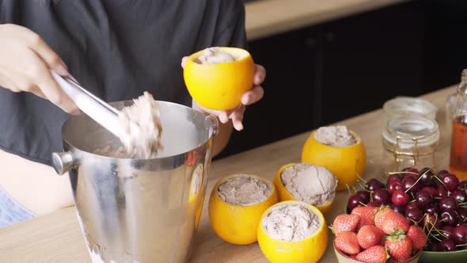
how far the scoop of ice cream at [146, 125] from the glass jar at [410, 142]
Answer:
18.0 in.
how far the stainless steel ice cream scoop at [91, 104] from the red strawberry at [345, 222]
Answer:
13.3 in.
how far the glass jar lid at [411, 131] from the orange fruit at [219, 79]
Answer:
14.0 in.
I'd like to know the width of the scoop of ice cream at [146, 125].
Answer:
1.9 in.
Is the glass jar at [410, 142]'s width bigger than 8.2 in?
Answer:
Nope.
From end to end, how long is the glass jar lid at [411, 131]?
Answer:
3.3 in.
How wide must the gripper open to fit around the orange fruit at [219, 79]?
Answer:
3.5 in.
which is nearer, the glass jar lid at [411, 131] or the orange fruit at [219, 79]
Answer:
The orange fruit.
